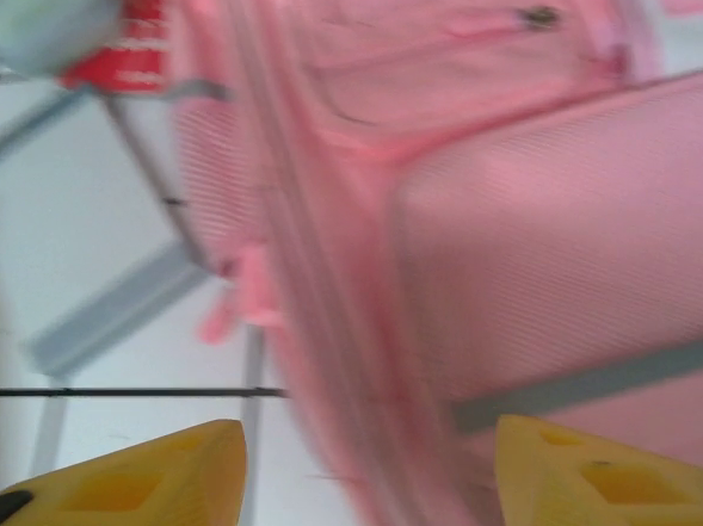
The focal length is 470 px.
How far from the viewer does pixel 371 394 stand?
0.154 meters

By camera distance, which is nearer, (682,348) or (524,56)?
(682,348)

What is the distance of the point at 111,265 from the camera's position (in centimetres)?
24.9

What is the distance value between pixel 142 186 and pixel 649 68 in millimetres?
243

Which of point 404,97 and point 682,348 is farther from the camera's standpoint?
point 404,97

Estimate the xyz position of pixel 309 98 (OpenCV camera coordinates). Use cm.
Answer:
(-1.6, -6.2, 17.9)

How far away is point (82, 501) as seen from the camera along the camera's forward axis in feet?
0.217

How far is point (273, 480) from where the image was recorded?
7.86 inches

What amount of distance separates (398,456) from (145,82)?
9.89 inches

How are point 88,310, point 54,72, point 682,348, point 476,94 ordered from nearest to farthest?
point 682,348 < point 476,94 < point 88,310 < point 54,72

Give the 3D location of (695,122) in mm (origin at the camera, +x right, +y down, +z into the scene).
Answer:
(117, -48, 158)

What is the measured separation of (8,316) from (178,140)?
0.448 feet

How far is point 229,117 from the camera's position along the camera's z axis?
20.4 centimetres

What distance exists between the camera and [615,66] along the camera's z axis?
0.168 meters

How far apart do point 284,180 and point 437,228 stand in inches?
2.28

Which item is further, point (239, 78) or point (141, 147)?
point (141, 147)

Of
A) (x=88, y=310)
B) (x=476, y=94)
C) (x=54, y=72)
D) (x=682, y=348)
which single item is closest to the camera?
(x=682, y=348)

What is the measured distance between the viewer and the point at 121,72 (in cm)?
28.1

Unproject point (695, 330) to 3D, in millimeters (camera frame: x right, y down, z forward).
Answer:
(107, 21, 143)

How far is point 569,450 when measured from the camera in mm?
73

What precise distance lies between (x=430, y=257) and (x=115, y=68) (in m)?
0.235

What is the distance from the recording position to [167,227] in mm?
251

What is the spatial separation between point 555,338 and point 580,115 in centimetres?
7.9
